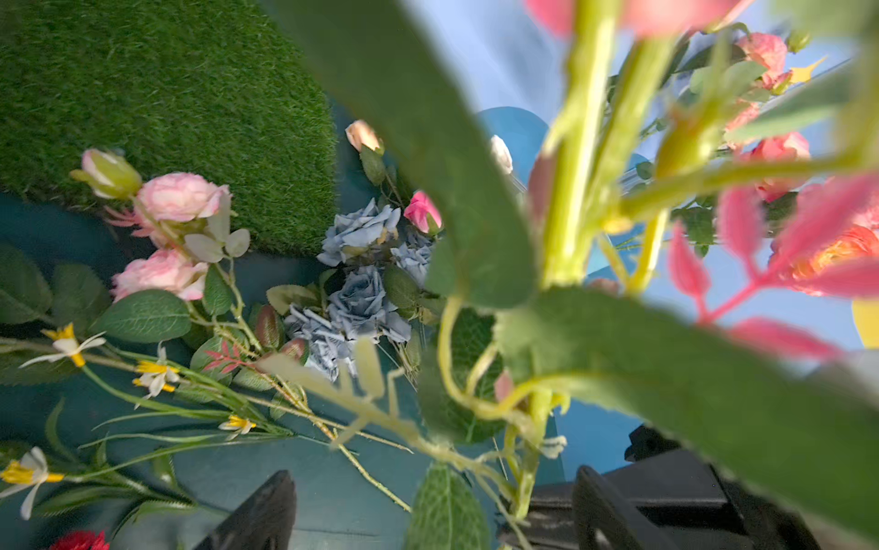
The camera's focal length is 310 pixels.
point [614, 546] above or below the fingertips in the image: Below
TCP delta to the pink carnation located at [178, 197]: Left by 19cm; up by 5cm; forward by 17cm
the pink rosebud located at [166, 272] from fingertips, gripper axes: Left by 19cm; up by 0cm; forward by 14cm
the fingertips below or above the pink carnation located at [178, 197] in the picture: Below
